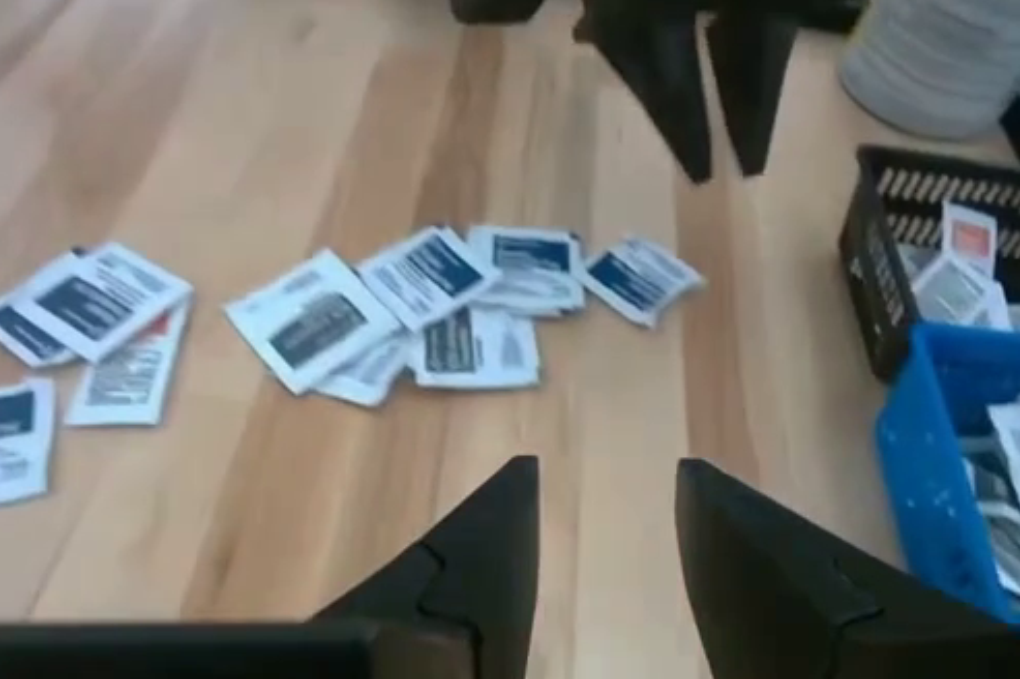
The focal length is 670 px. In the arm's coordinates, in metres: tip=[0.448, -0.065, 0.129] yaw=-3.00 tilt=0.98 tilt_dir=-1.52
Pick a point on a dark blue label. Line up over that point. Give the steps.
Dark blue label: at (81, 305)
Going straight down, the gripper lands at: (519, 666)
Gap right in the picture: about -0.185 m
Gap up in the picture: about 0.130 m
Picture right, in the arm's axes = (cos(yaw), sin(yaw)) = (cos(-3.00), sin(-3.00)) = (-0.990, -0.141)
Picture up, in the arm's axes = (-sin(yaw), cos(yaw)) = (0.141, -0.990)
Move = gap right * picture right + gap up * picture up = -0.185 * (-0.990, -0.141) + 0.130 * (0.141, -0.990) = (0.201, -0.103) m
Target = tip + move = (0.448, -0.065) + (0.201, -0.103) = (0.649, -0.168) m
Length of the move = sqrt(0.201^2 + (-0.103)^2) = 0.226 m
Lined up before moving (within 0.02 m)? 0.226 >= 0.02, so no
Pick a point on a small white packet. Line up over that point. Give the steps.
Small white packet: at (427, 276)
Going straight down, the gripper lands at: (519, 666)
Gap right in the picture: about -0.048 m
Gap up in the picture: about 0.162 m
Picture right, in the arm's axes = (cos(yaw), sin(yaw)) = (cos(-3.00), sin(-3.00)) = (-0.990, -0.141)
Picture up, in the arm's axes = (-sin(yaw), cos(yaw)) = (0.141, -0.990)
Move = gap right * picture right + gap up * picture up = -0.048 * (-0.990, -0.141) + 0.162 * (0.141, -0.990) = (0.070, -0.154) m
Target = tip + move = (0.448, -0.065) + (0.070, -0.154) = (0.518, -0.219) m
Length of the move = sqrt(0.070^2 + (-0.154)^2) = 0.169 m
Lined up before moving (within 0.02 m)? 0.169 >= 0.02, so no
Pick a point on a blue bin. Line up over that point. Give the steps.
Blue bin: at (973, 367)
Going straight down, the gripper lands at: (519, 666)
Gap right in the picture: about 0.173 m
Gap up in the picture: about 0.106 m
Picture right, in the arm's axes = (cos(yaw), sin(yaw)) = (cos(-3.00), sin(-3.00)) = (-0.990, -0.141)
Picture up, in the arm's axes = (-sin(yaw), cos(yaw)) = (0.141, -0.990)
Move = gap right * picture right + gap up * picture up = 0.173 * (-0.990, -0.141) + 0.106 * (0.141, -0.990) = (-0.156, -0.129) m
Target = tip + move = (0.448, -0.065) + (-0.156, -0.129) = (0.292, -0.194) m
Length of the move = sqrt((-0.156)^2 + (-0.129)^2) = 0.202 m
Lined up before moving (within 0.02 m)? 0.202 >= 0.02, so no
